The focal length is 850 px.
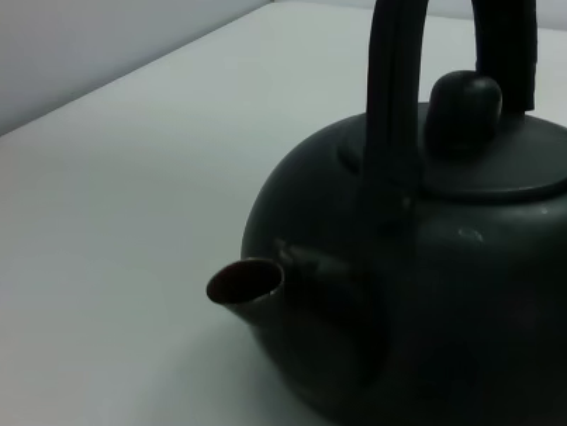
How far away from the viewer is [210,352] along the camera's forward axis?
12.47 inches

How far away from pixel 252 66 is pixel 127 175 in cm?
20.0

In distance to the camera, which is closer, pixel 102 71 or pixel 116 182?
pixel 116 182

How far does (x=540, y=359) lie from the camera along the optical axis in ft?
0.76

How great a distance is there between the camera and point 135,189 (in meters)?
0.44

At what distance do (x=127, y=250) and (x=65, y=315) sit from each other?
56 mm

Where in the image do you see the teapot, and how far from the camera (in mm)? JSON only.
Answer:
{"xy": [462, 287], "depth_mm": 229}

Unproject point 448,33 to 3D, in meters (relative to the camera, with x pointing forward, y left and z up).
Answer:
(0.707, -0.130, 0.143)

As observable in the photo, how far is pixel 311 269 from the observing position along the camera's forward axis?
0.22 meters

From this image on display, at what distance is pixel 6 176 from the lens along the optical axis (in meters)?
0.45

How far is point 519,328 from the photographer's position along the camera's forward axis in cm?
23.0

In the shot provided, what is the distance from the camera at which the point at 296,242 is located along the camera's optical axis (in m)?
0.25

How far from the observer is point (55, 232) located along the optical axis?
0.40m

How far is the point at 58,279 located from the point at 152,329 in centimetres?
5.8

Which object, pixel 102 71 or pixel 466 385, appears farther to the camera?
pixel 102 71

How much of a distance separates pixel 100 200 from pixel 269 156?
0.10 metres

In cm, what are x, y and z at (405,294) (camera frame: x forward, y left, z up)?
(23.0, -3.3, -2.2)

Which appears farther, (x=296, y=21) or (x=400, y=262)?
(x=296, y=21)
